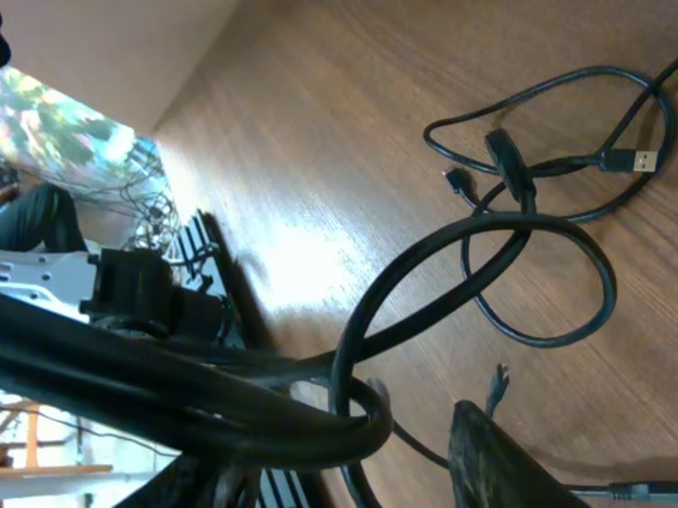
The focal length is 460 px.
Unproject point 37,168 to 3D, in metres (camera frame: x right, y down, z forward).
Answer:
(-1.541, -0.439, 2.405)

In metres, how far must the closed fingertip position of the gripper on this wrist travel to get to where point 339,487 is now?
0.34

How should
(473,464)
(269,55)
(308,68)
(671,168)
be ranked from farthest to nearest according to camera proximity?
(269,55) > (308,68) > (671,168) > (473,464)

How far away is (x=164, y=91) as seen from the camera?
891 millimetres

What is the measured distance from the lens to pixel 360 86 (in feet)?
1.76

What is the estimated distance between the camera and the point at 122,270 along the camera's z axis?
43.8 centimetres

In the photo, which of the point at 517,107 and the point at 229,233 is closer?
the point at 517,107

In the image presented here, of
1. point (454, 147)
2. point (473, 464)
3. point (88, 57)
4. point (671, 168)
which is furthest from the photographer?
point (88, 57)

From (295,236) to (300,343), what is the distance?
0.416 feet

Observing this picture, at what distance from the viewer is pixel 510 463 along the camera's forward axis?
6.5 centimetres

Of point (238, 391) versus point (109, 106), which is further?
point (109, 106)

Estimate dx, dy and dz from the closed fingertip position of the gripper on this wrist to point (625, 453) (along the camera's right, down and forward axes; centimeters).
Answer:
(16.8, 8.5, 17.1)

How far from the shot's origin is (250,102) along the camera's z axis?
2.291 ft

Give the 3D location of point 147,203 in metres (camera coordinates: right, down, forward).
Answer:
(-1.093, -0.288, 2.678)

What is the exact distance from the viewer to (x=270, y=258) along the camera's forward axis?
21.62 inches

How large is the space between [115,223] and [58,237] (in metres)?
0.82

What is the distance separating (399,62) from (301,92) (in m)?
0.16

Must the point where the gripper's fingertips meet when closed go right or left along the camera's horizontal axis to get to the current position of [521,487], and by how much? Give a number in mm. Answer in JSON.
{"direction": "right", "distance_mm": 20}

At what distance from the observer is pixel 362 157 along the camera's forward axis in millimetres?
498

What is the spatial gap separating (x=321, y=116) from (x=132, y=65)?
1.553ft

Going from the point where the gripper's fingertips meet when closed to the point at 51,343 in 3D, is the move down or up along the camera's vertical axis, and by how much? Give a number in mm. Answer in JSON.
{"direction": "up", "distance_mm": 22}

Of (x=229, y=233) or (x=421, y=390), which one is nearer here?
(x=421, y=390)

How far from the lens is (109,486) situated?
1858 mm

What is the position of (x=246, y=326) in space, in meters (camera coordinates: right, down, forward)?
(-0.106, 0.084, 0.536)

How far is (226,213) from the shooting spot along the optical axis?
25.45 inches

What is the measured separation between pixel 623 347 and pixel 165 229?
8.689 ft

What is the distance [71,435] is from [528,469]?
2.89 metres
